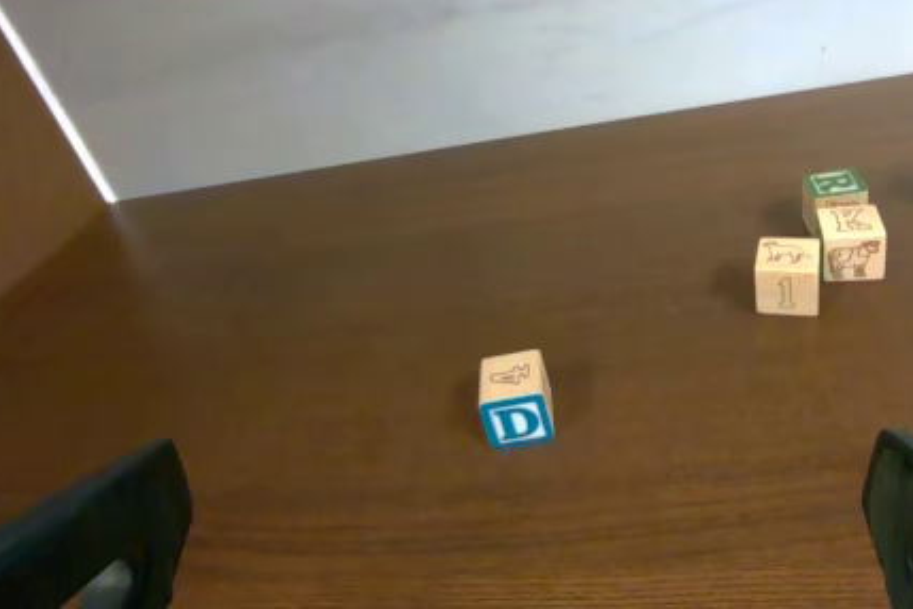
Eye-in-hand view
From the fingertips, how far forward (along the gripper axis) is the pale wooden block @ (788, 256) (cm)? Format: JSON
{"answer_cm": 23.8}
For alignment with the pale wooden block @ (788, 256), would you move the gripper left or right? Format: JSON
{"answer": "right"}
